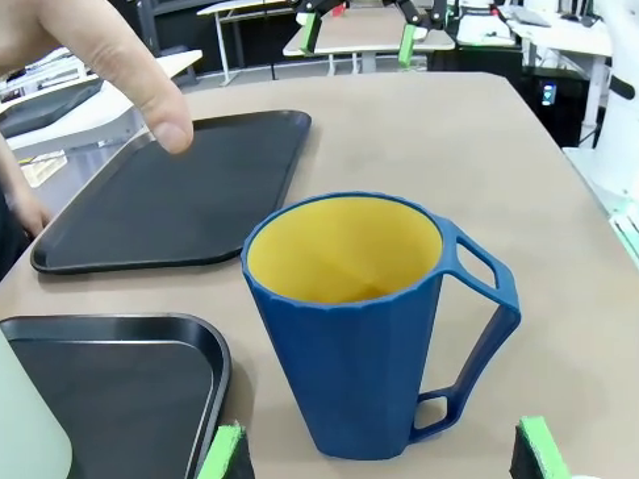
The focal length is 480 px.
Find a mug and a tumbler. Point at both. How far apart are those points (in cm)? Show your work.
Mug: pixel (358, 336), depth ≈ 16.1 cm
Tumbler: pixel (1, 428), depth ≈ 17.3 cm
Gap across the image ≈ 18.3 cm
Depth gap = 17.3 - 16.1 = 1.2 cm
Straight-line distance = √(gap across the image² + depth gap²) = √(18.3² + 1.2²) = 18.3 cm
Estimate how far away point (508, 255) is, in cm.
36.3
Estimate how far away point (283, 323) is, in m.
0.163
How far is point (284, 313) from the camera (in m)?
0.159
